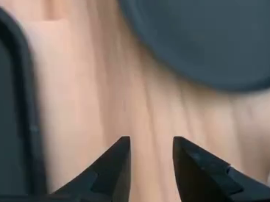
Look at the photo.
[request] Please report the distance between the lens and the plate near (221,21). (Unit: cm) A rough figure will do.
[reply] approximately 29 centimeters
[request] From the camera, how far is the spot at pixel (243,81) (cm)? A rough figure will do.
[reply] approximately 27 centimeters
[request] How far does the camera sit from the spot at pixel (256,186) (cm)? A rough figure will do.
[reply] approximately 6 centimeters
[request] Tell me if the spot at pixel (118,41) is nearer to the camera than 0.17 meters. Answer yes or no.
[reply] no
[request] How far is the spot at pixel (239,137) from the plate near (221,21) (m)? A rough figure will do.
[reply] approximately 0.14 meters
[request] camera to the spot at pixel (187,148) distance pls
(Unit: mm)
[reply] approximately 89 millimeters
